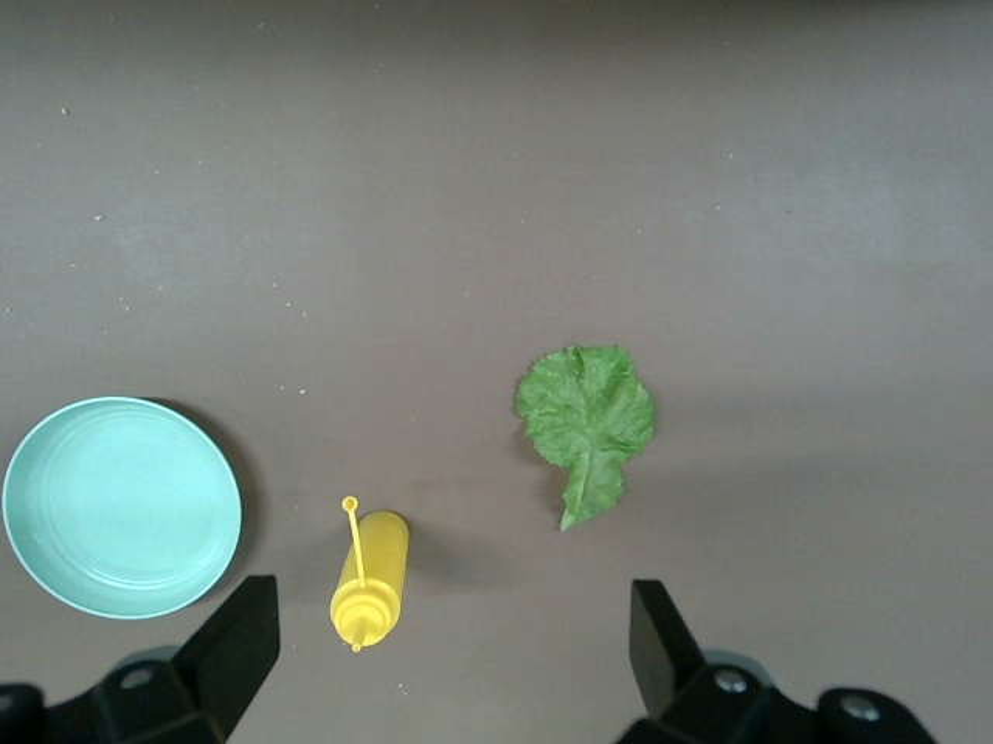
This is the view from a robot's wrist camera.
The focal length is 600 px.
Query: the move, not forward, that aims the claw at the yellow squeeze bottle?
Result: left 3.0 inches, down 4.6 inches
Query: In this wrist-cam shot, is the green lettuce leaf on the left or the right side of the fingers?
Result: right
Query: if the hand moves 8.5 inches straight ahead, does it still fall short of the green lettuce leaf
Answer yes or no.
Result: yes
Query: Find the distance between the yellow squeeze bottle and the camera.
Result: about 15.8 inches
